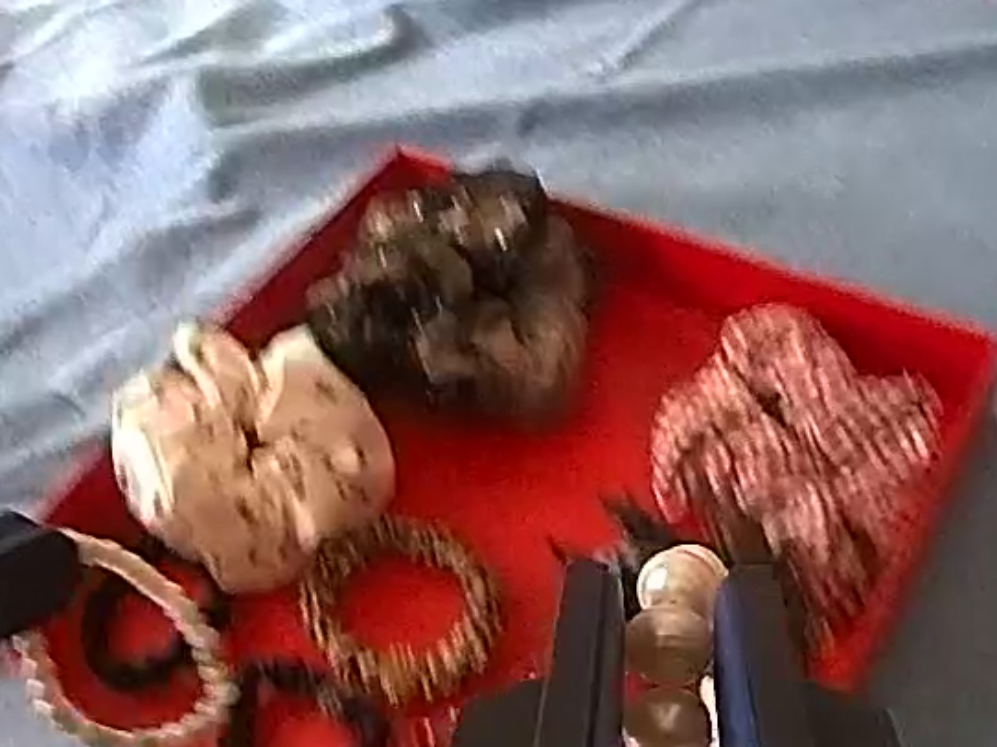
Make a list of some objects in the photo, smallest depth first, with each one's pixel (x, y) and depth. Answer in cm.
- brown beaded bracelet: [435, 674]; 29.4 cm
- white spotted scrunchie: [241, 464]; 32.0 cm
- red white scrunchie: [780, 429]; 32.1 cm

